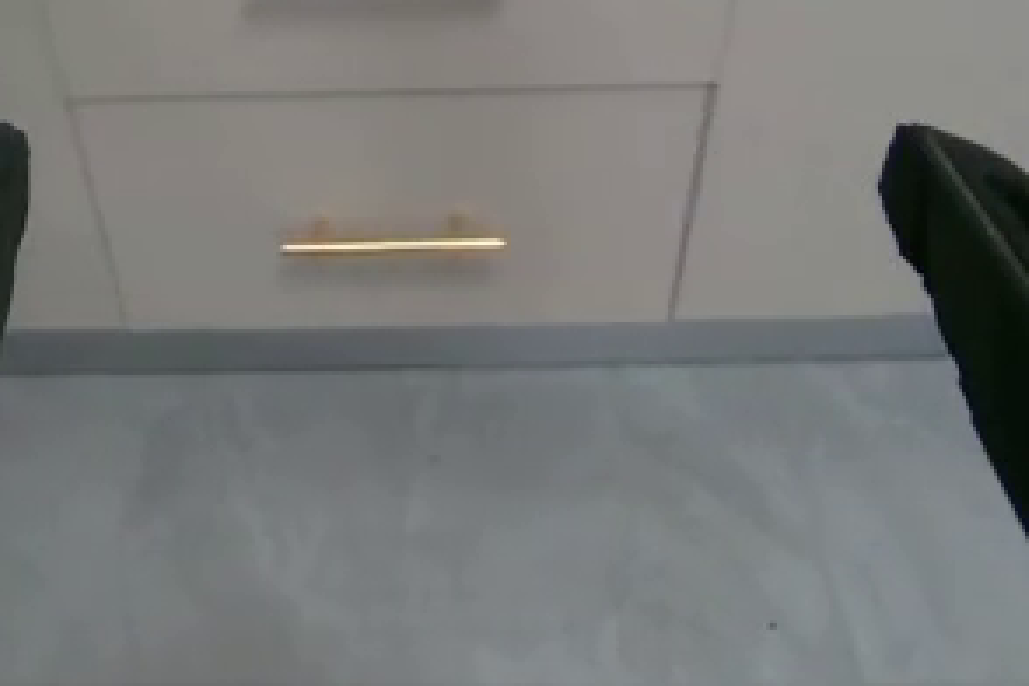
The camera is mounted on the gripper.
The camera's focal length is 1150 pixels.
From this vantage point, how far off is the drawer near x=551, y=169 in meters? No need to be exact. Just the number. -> 0.78
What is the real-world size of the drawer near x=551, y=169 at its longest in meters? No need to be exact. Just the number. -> 0.41
